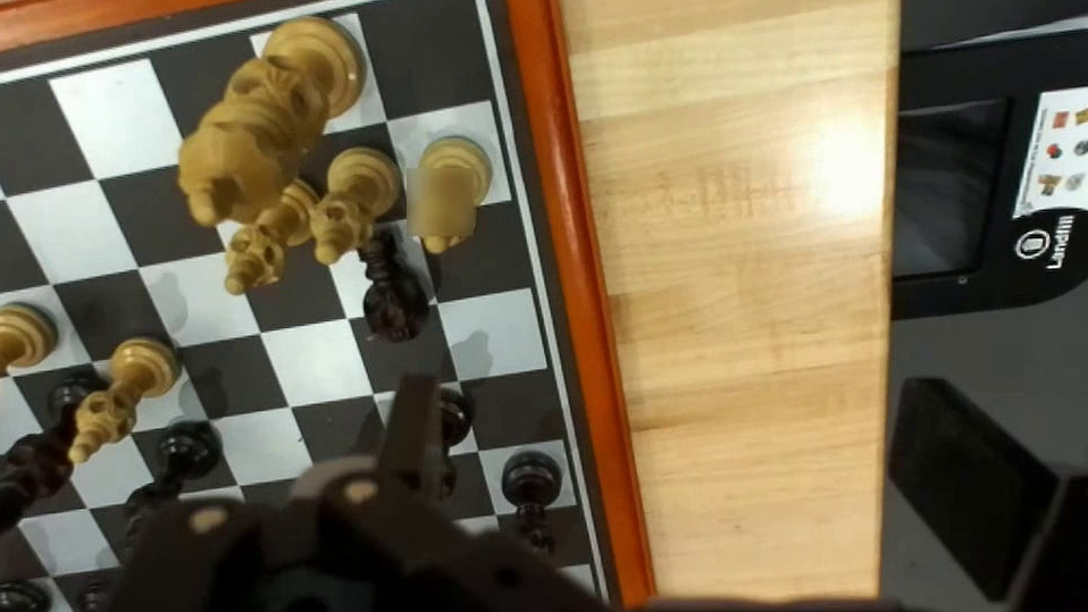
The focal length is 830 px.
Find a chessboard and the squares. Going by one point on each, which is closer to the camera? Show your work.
Chessboard: at (574, 224), depth ≈ 33.4 cm
Squares: at (317, 367), depth ≈ 36.9 cm
Compare the depths: 33.4 < 36.9
Closer to the camera: chessboard
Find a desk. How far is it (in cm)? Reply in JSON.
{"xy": [755, 361], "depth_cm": 38.5}
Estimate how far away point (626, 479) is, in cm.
40.1
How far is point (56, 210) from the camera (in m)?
0.34
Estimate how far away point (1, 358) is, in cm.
34.3
